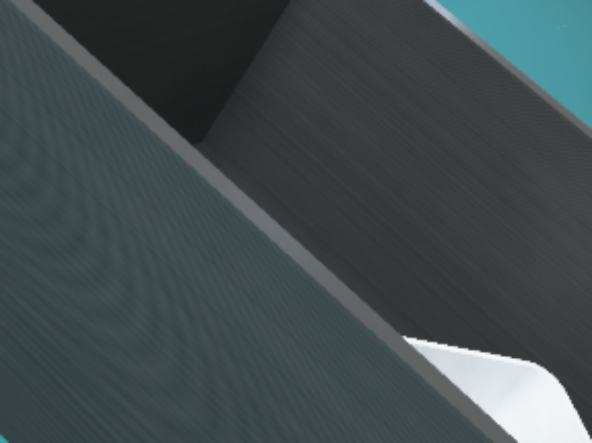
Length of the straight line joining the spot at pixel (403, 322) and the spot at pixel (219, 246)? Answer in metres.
0.327 meters
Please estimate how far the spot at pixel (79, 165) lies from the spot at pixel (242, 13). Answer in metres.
0.241 meters
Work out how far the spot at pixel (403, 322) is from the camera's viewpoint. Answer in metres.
0.811 meters
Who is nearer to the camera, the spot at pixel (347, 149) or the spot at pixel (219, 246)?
the spot at pixel (219, 246)
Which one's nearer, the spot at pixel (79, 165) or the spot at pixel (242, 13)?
the spot at pixel (79, 165)
